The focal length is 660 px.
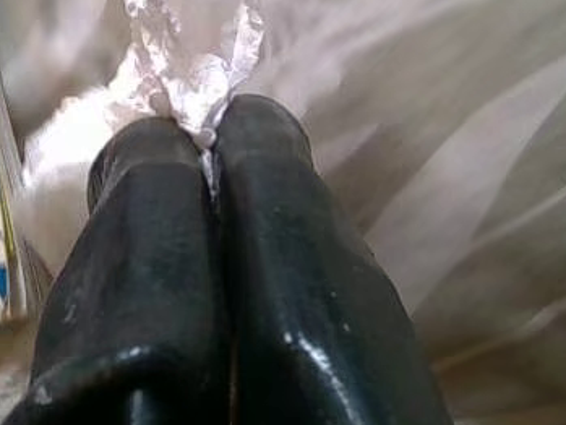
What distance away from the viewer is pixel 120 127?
0.112m

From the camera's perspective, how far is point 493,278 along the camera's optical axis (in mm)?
145

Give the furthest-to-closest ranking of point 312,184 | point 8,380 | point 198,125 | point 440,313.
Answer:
point 440,313 > point 8,380 > point 198,125 > point 312,184

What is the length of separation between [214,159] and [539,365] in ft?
0.332

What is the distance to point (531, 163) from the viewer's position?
0.141 meters

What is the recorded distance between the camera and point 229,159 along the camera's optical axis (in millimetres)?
81

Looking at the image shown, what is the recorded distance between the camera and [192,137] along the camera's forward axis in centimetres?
9.8

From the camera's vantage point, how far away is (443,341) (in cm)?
14.9

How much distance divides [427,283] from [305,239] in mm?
86

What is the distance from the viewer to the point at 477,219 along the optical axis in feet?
0.463

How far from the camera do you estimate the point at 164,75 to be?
0.357ft

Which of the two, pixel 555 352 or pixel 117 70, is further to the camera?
pixel 555 352

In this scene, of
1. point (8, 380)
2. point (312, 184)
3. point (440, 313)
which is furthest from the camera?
point (440, 313)

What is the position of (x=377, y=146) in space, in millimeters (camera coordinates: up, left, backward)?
(13, -19, -136)

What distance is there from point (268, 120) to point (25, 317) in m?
0.064

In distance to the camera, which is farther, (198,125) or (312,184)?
(198,125)

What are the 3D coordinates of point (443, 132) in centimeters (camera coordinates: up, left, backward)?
(1.7, -3.3, -13.9)

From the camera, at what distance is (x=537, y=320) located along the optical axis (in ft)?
0.497

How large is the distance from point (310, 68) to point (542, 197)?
0.055 m

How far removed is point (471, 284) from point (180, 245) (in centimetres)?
9.7

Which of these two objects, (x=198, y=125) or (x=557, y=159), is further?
(x=557, y=159)

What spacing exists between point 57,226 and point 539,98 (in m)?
0.101

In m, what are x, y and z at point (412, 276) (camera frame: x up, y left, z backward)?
(-0.013, -0.026, -0.142)
